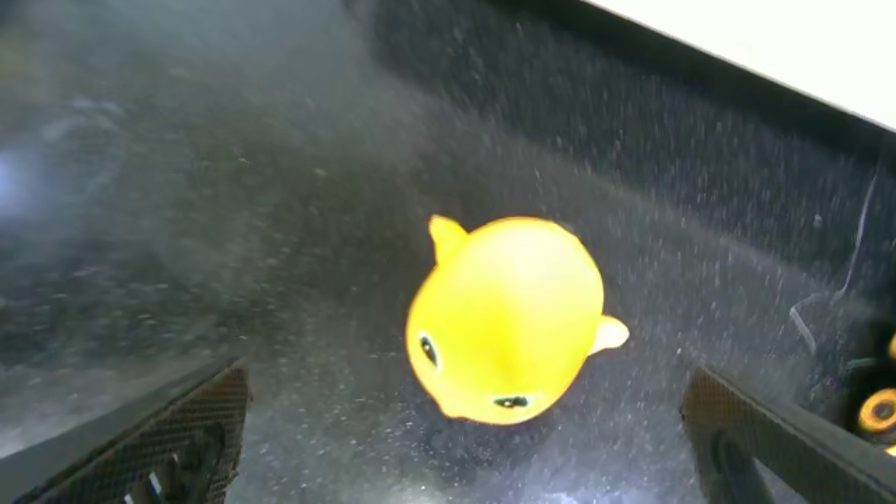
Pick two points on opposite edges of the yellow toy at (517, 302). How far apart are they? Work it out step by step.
True span ≈ 6.2 cm
Edges: (515, 422), (519, 218)
Span in pixels = sqrt((519 - 515)^2 + (422 - 218)^2) = 204 px
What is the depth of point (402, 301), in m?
0.271
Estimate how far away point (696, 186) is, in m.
0.277
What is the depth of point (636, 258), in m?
0.268
